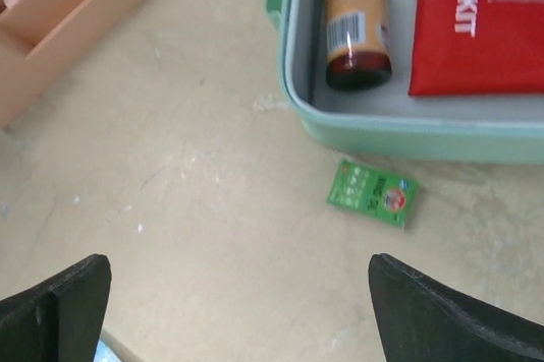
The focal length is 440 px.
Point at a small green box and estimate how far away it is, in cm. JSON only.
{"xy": [374, 192], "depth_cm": 30.9}
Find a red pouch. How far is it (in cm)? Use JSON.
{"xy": [494, 47], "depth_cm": 28.3}
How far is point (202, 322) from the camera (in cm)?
36.0
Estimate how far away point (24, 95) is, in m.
0.413
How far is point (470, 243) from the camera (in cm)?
30.7
